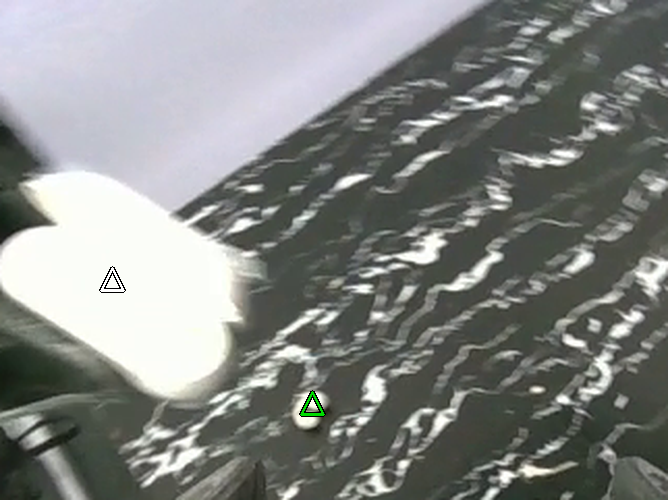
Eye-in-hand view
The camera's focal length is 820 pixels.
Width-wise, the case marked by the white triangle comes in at 41 mm.
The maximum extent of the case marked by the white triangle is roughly 66 mm.
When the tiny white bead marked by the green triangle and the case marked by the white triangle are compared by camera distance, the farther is the tiny white bead.
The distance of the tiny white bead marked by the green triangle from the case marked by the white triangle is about 401 mm.
